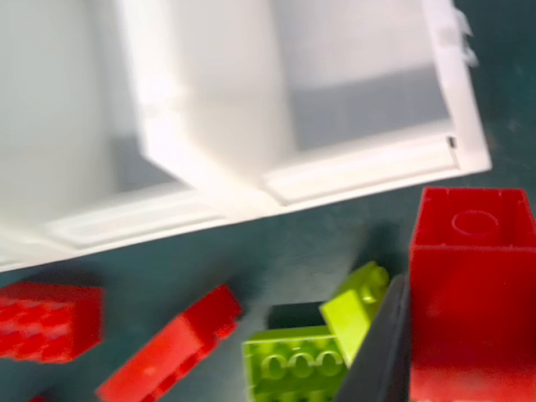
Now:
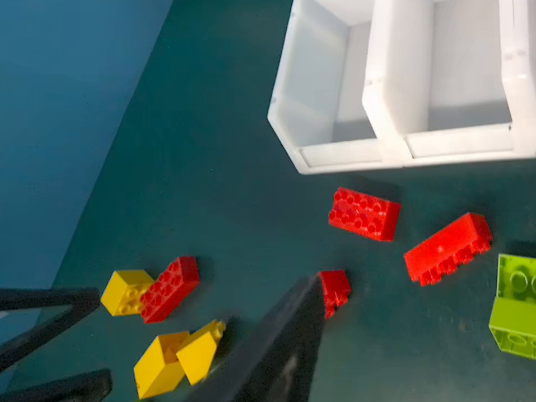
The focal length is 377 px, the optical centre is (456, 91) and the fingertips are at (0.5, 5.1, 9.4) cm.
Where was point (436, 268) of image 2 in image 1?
[153, 392]
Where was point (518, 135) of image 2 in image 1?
[218, 204]
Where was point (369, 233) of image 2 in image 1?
[45, 359]
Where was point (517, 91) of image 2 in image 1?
[184, 162]
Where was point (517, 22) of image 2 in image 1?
[157, 40]
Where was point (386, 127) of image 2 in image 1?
out of view
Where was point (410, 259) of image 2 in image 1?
[108, 393]
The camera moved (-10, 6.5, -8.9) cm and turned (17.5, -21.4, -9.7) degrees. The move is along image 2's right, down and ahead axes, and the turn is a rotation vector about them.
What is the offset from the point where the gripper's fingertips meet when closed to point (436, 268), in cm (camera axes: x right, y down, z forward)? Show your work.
In image 1: (153, 392)
Lens distortion: small
With the camera's turn undone = (153, 392) rotated by (-17.5, 21.4, 9.7) degrees = (234, 469)
Disparity in x = 234 - 436 = -202 px
Pixels from centre = 234 - 456 = -222 px
Depth = (focal length * move right - pixels from centre * move ahead) / disparity = (377 * (-10) - (-222) * (-8.9)) / (-202) = (-3770 - 1975.8) / (-202) = -5745.8 / (-202) = 28.4 cm
Right of the camera ≈ -1.5 cm
Down from the camera ≈ 12.5 cm
From the fingertips = (right, down, depth) - fingertips = (-1.5, 12.5, 28.4) - (0.5, 5.1, 9.4) = (-2.0, 7.4, 19.0) cm
Between the fingers? no
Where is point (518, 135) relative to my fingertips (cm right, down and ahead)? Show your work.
In image 1: (218, 204)
Lens distortion: small
With the camera's turn undone = (218, 204) rotated by (-17.5, 21.4, 9.7) degrees = (344, 284)
Disparity in x = 344 - 518 = -174 px
Pixels from centre = 344 - 456 = -112 px
Depth = (focal length * move right - pixels from centre * move ahead) / disparity = (377 * (-10) - (-112) * (-8.9)) / (-174) = (-3770 - 996.8) / (-174) = -4766.8 / (-174) = 27.4 cm
Right of the camera ≈ 4.5 cm
Down from the camera ≈ 3.0 cm
From the fingertips = (right, down, depth) - fingertips = (4.5, 3.0, 27.4) - (0.5, 5.1, 9.4) = (4.0, -2.1, 18.0) cm
Between the fingers? no
